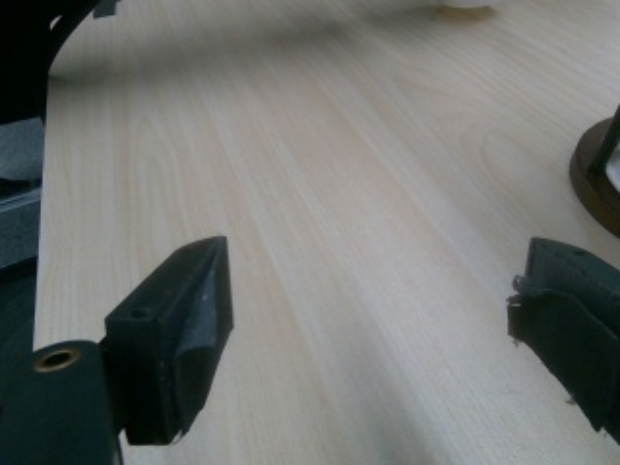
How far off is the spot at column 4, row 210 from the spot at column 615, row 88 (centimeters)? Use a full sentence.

The spot at column 4, row 210 lies at a distance from the spot at column 615, row 88 of about 142.4 cm.

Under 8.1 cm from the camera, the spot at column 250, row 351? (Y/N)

N

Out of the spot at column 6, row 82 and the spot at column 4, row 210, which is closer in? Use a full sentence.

Between the spot at column 6, row 82 and the spot at column 4, row 210, the one that comes first in depth is the spot at column 6, row 82.

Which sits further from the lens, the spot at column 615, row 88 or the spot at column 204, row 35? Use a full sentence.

Between the spot at column 615, row 88 and the spot at column 204, row 35, the one that lies farther from the camera is the spot at column 204, row 35.

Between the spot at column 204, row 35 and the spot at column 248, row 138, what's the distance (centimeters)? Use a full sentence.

Measured point to point, the spot at column 204, row 35 and the spot at column 248, row 138 are 16.0 cm apart.

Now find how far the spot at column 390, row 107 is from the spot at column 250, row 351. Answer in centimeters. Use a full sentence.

The real-world distance between the spot at column 250, row 351 and the spot at column 390, row 107 is approximately 18.4 cm.

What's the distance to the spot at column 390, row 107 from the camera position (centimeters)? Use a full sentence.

The distance from the camera to the spot at column 390, row 107 comes out to 27.7 cm.

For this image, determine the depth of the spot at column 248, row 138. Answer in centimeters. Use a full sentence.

The camera sees the spot at column 248, row 138 at a depth of 27.0 cm.

